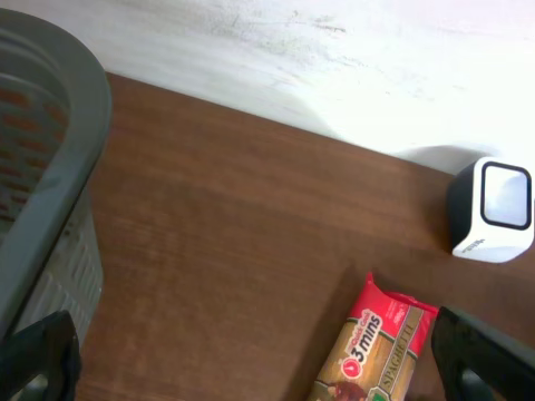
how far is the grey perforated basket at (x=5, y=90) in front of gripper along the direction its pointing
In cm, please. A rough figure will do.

16 cm

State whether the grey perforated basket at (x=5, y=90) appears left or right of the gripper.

Left

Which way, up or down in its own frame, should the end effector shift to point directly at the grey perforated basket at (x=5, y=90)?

Up

